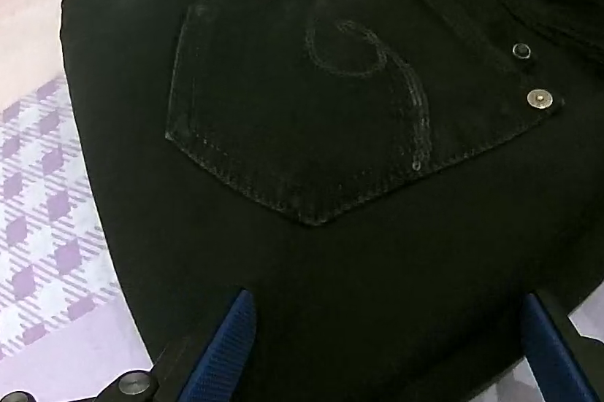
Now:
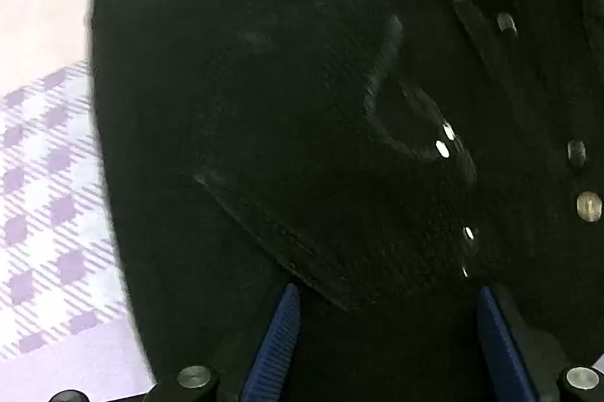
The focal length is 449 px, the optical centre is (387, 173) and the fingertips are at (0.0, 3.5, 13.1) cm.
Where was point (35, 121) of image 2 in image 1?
[29, 130]
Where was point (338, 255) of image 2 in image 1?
[316, 186]
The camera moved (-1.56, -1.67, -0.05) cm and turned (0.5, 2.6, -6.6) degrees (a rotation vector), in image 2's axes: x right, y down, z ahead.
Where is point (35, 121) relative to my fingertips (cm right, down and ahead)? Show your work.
Match in image 1: (29, 130)
Lens distortion: too large to triangulate
Estimated depth ≈ 16.8 cm
Right of the camera ≈ -17.1 cm
Down from the camera ≈ -2.5 cm
From the fingertips = (right, down, depth) - fingertips = (-17.1, -2.5, 16.8) - (0.0, 3.5, 13.1) = (-17.1, -6.0, 3.7) cm
Would the fingertips close on that exact spot? no
